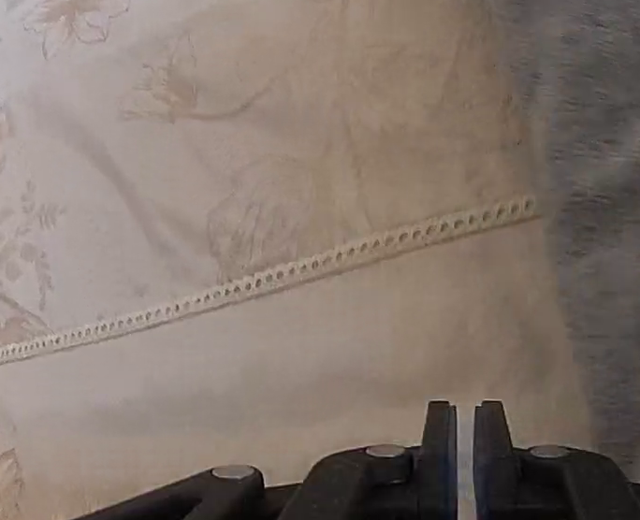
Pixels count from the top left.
depth of pixel column 277, row 316
(Unit: centimeters)
23.4 cm.
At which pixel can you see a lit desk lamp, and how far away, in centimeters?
No lit desk lamp in this image.
closer to camera: pixel column 406, row 477 or pixel column 48, row 258?
Pixel column 406, row 477.
Distance between the embroidered bedspread at column 126, row 133 and pixel column 94, row 371 please
(Unit: centimeters)
10.3 cm.
